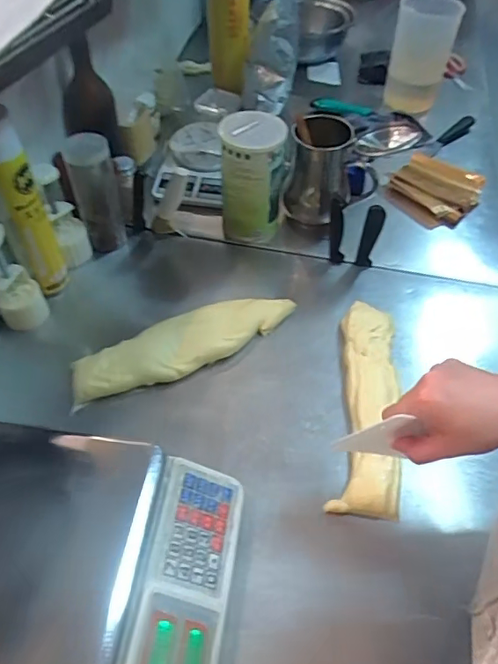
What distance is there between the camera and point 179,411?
699 millimetres

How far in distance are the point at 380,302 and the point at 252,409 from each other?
266mm

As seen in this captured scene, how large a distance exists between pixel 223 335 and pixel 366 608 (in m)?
0.385

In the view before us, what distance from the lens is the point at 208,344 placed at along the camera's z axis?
0.727 meters

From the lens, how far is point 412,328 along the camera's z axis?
75.9 centimetres

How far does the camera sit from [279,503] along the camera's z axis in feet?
2.054

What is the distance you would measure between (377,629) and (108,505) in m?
0.315

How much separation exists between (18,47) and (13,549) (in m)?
0.469

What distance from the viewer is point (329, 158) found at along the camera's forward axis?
764 mm

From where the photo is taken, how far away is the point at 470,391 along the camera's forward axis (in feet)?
1.355

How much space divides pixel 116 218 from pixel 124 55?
297mm

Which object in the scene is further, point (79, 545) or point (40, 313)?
point (40, 313)

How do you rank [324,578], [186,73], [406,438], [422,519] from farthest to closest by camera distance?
[186,73] → [422,519] → [324,578] → [406,438]

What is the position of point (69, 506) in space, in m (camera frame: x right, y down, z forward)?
(-0.183, 0.178, 0.517)

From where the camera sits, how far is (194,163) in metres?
0.890

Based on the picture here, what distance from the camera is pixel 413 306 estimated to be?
0.785 meters

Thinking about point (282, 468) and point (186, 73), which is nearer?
point (282, 468)

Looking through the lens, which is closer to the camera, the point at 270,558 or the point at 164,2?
the point at 270,558

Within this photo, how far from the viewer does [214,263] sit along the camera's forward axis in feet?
3.024

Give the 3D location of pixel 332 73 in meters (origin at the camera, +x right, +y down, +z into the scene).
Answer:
(0.160, -0.498, 0.976)

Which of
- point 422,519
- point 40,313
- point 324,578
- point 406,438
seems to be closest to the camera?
point 406,438

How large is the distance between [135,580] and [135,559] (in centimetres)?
1.9

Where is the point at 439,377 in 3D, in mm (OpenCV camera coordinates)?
(161, 38, 429)
